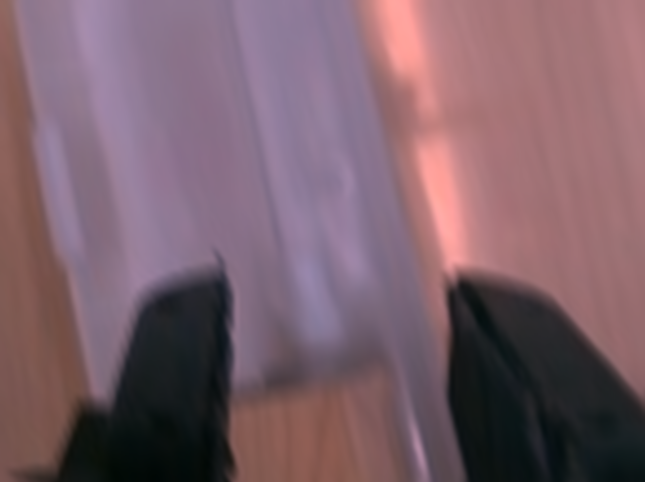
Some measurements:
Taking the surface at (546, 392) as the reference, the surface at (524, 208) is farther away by 11.0 centimeters.
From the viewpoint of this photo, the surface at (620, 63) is 19.4 centimeters away.
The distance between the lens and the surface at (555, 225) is 18.8 centimeters.
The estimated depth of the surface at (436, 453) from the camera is 9.2 centimeters.
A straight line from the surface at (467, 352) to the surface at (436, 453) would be 1.0 centimeters long.
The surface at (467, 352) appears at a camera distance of 9.2 centimeters.
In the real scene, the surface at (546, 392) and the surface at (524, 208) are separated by 11.3 centimeters, point to point.
